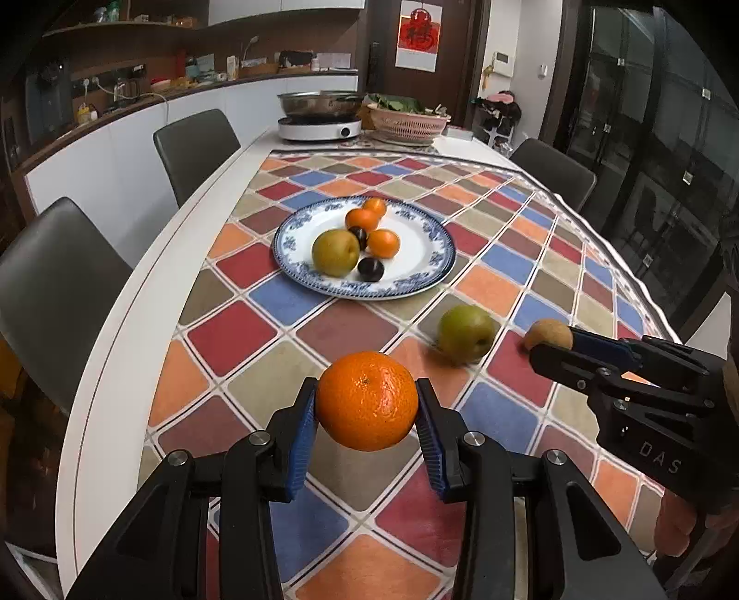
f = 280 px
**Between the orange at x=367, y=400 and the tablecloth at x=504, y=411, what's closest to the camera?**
the orange

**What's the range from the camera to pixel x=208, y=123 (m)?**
0.660 m

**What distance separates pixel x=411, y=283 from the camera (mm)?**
280 mm

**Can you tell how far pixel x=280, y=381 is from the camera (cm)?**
21.2 cm

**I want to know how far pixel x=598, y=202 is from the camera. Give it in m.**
1.149 m

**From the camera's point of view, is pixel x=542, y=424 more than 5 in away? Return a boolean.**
true

